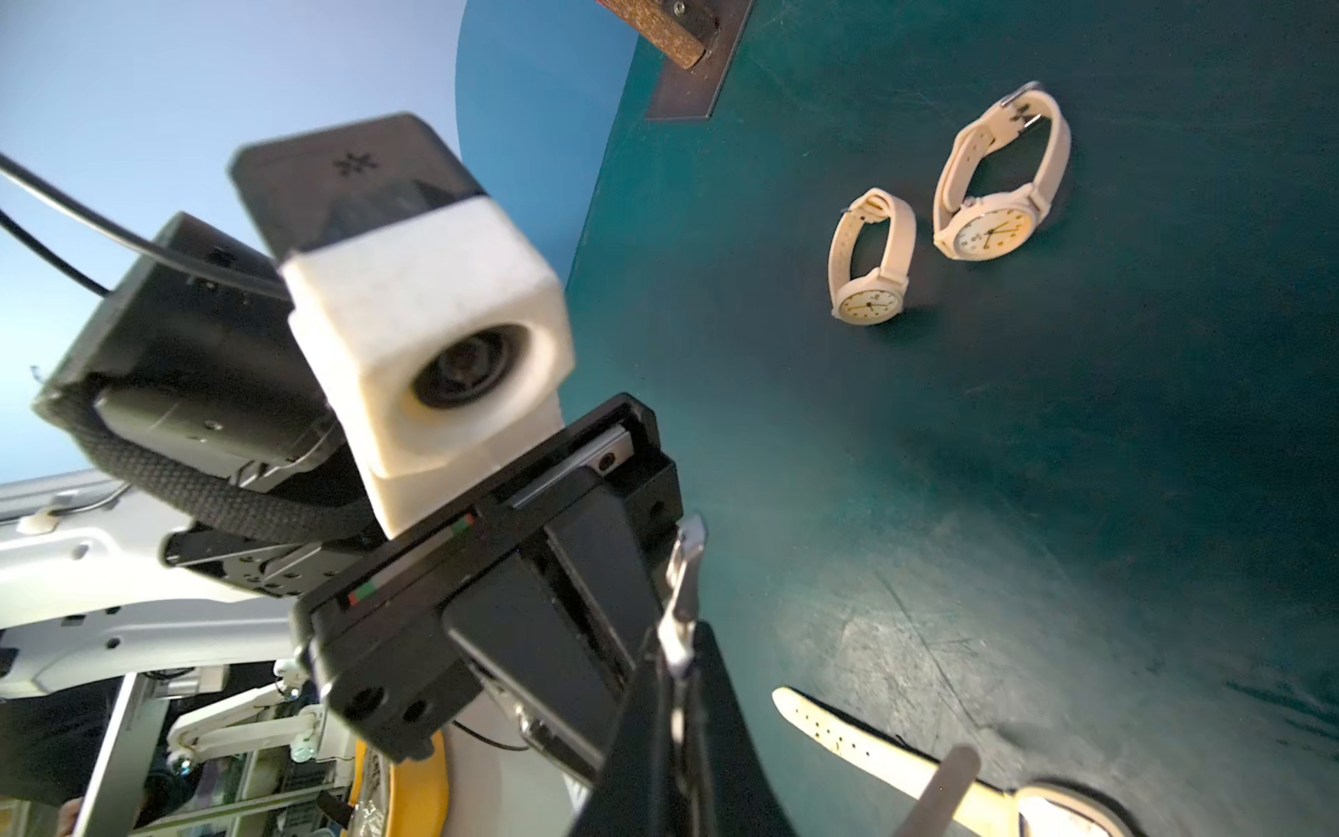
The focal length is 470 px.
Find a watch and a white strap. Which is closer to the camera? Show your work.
Watch: at (983, 228), depth ~ 20.3 cm
White strap: at (876, 207), depth ~ 26.0 cm
Compare the depths: 20.3 < 26.0
Closer: watch
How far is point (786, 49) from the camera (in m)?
0.377
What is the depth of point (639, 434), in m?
0.138
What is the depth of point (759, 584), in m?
0.283
